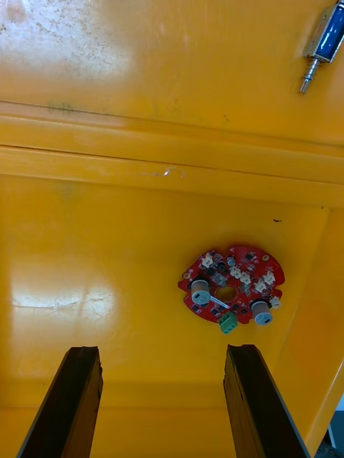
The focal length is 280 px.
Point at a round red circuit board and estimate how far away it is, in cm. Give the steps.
Location: (250, 274)
Edges: (180, 281), (276, 286)
Size in the image = √((276 - 180)² + (286 - 281)²) = 96 px
True size ≈ 8.6 cm
Distance = focal length × true size / size in the image = 280 × 8.6 / 96 = 25.1 cm
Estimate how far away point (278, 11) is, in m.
0.187
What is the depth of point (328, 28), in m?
0.180
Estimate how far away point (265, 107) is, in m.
0.209
